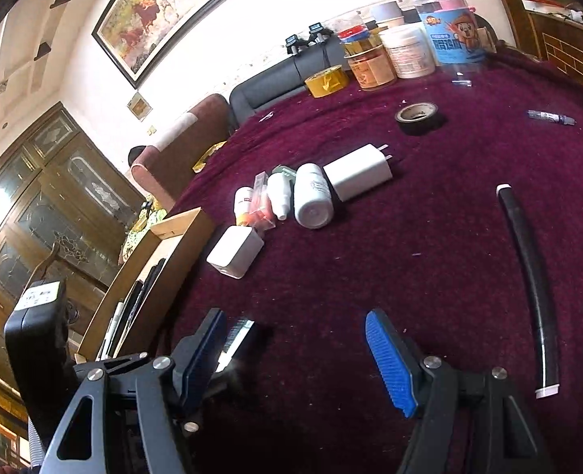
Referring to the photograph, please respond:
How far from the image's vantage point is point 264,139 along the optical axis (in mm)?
520

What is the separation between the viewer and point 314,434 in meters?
0.112

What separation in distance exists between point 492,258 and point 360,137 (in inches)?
9.62

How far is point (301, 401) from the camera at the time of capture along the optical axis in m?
0.132

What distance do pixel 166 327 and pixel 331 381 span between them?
0.217 m

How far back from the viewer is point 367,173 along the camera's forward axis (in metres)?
0.214

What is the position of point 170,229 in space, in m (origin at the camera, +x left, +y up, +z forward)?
(0.222, 0.014, 0.419)

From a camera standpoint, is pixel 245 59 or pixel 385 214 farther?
pixel 245 59

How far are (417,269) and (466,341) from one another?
2.42 inches

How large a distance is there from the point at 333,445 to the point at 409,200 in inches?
7.55

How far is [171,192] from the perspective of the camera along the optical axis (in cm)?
139.7

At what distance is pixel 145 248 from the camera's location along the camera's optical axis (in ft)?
1.438

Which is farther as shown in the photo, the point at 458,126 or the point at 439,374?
the point at 458,126

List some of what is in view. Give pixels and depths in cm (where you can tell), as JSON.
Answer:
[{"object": "long black pen", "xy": [529, 273]}, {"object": "tube", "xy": [238, 336], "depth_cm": 17.5}]

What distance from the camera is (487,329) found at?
99mm

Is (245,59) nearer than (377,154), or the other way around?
(377,154)

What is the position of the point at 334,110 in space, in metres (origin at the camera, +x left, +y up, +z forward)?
(-0.082, 0.245, 0.430)

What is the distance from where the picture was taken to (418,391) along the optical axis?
60mm
